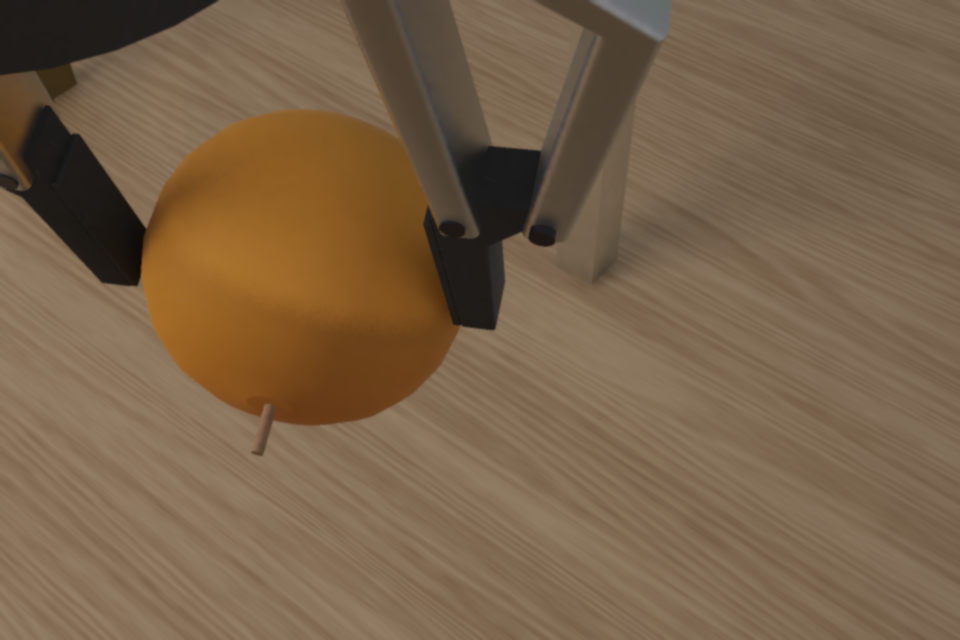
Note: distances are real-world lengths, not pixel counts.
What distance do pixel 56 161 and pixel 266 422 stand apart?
0.064 metres

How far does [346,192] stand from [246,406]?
0.052 metres

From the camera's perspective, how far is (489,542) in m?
1.323

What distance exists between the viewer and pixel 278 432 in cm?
142.3

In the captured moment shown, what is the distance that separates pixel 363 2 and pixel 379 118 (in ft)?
5.520

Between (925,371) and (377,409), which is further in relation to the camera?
(925,371)

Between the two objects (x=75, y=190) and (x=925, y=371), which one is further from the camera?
(x=925, y=371)

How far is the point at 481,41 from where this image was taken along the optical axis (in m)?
1.924

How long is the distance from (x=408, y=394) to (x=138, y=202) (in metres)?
1.529

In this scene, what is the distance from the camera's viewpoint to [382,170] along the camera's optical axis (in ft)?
0.740

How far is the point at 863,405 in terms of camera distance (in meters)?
1.441

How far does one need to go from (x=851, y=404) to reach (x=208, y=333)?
1.328 m

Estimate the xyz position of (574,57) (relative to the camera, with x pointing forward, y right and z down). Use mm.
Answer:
(169, 14, -38)

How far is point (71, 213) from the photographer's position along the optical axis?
221mm

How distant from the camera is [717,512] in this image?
1345 millimetres

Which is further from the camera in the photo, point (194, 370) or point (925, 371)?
point (925, 371)

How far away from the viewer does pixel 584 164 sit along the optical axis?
0.559 ft

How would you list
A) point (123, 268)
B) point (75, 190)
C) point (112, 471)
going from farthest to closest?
point (112, 471) → point (123, 268) → point (75, 190)

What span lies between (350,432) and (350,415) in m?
1.195

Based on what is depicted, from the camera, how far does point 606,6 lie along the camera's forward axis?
0.140m

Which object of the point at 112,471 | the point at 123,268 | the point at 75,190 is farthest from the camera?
the point at 112,471

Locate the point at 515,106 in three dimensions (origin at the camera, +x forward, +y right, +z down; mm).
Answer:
(1816, 55, -333)

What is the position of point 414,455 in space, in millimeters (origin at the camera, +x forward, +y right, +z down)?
(1399, -79, 163)
